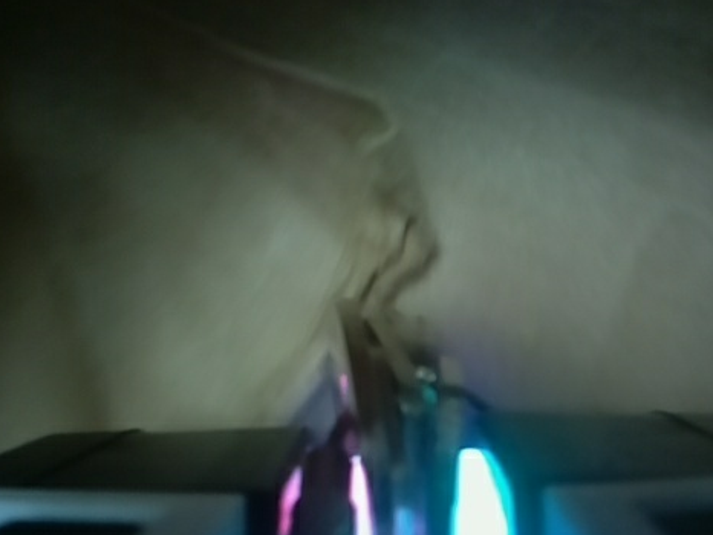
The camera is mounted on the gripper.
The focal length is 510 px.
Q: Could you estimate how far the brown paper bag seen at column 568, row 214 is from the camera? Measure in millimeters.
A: Roughly 72 mm from the viewpoint.
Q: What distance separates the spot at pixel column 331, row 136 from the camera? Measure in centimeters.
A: Estimated at 8 cm.
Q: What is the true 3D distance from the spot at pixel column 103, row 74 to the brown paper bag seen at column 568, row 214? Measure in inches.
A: Approximately 3 in.
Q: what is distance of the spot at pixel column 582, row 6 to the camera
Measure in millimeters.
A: About 67 mm.
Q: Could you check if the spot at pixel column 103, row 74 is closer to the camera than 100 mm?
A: yes
